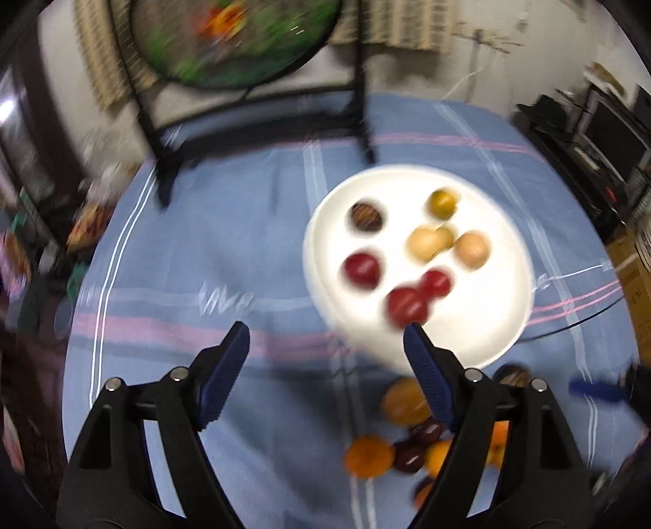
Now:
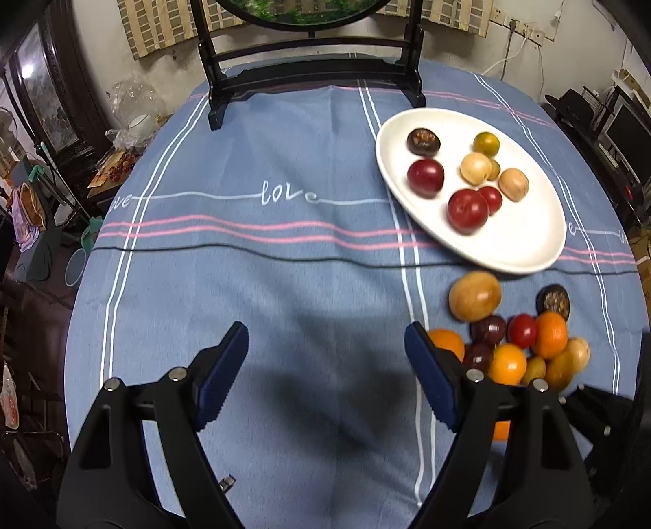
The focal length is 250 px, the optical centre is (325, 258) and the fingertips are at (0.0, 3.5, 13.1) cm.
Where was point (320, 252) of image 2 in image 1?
[255, 367]
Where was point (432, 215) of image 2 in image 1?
[369, 314]
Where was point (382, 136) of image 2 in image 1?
[316, 223]
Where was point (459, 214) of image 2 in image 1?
[398, 315]
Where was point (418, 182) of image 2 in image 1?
[353, 278]
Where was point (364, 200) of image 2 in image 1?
[300, 298]
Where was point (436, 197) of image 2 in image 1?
[376, 290]
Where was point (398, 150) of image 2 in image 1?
[336, 233]
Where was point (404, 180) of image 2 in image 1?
[339, 275]
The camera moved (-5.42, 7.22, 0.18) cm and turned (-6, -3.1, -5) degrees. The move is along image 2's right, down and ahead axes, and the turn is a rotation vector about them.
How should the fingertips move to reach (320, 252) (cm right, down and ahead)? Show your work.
Match in image 1: (255, 367)
Lens distortion: too large to triangulate
Depth by eye ≈ 21.5 cm
Right of the camera = (x − centre x) × depth / focal length = (320 − 325) × 21.5 / 250 = -0.4 cm
Down from the camera = (y − centre y) × depth / focal length = (252 − 258) × 21.5 / 250 = -0.5 cm
From the fingertips = (right, down, depth) − fingertips = (-0.4, -0.5, 21.5) − (0.0, 3.5, 13.1) = (-0.4, -4.0, 8.4) cm
If I closed now, would that point be between the fingertips? no
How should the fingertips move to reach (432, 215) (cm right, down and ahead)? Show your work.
Match in image 1: (369, 314)
Lens distortion: small
With the camera's turn undone = (369, 314) rotated by (6, 3.1, 5) degrees = (378, 292)
Parallax in y = 292 − 215 = 77 px
Pixels from centre = 292 − 258 = 34 px
Depth = (focal length × move down − pixels from centre × move ahead) / parallax = (250 × 7.22 − 34 × 0.18) / 77 = (1805 − 6.12) / 77 = 1798.88 / 77 = 23.4 cm
Right of the camera ≈ 10.8 cm
Down from the camera ≈ -4.3 cm
From the fingertips = (right, down, depth) − fingertips = (10.8, -4.3, 23.4) − (0.0, 3.5, 13.1) = (10.8, -7.8, 10.3) cm
If I closed now, would that point be between the fingertips? no
